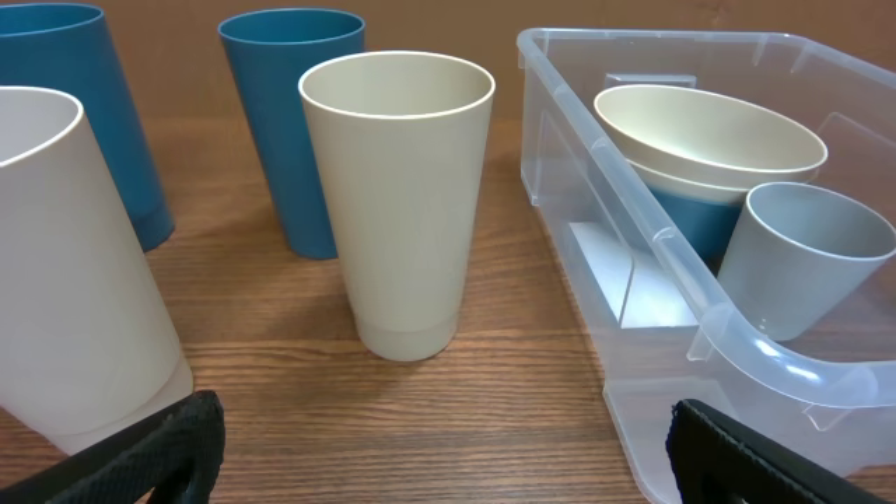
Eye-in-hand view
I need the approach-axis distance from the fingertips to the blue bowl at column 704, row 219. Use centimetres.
22.5
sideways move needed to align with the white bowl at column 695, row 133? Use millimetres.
right 226
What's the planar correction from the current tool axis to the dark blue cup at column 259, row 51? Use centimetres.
left 10.8 / up 6.3
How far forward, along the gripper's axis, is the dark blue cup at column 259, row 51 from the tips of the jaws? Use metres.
0.209
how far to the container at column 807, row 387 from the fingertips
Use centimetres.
11.0
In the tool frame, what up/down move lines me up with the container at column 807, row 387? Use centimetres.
down 2.0
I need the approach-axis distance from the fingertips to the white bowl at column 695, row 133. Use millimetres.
354
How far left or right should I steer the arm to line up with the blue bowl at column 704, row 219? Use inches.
right 7.0
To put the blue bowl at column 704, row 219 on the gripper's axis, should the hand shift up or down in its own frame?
down
